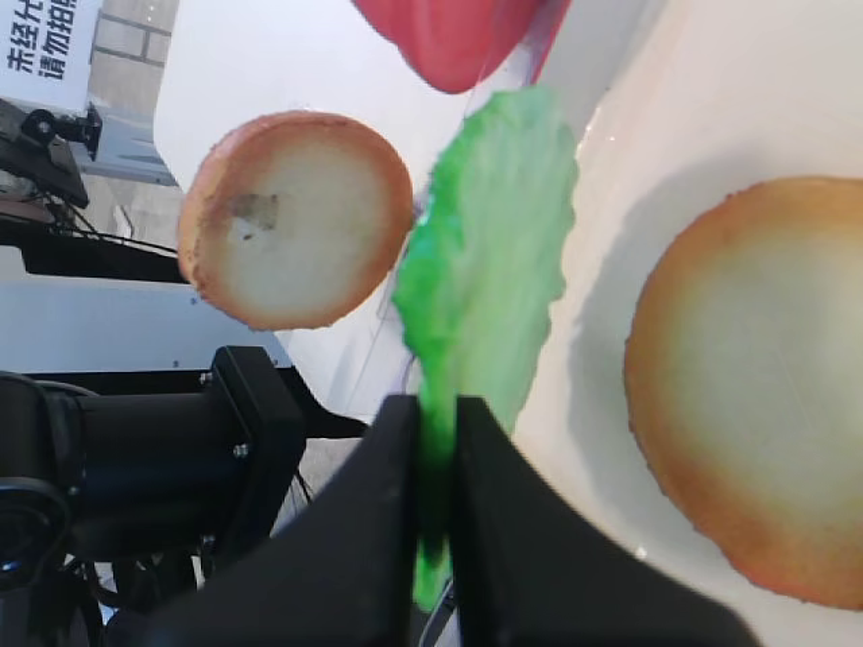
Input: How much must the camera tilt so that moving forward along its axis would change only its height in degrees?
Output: around 50°
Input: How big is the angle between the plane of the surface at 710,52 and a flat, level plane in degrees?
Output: around 1°
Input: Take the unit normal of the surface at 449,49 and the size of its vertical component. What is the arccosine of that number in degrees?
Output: around 74°
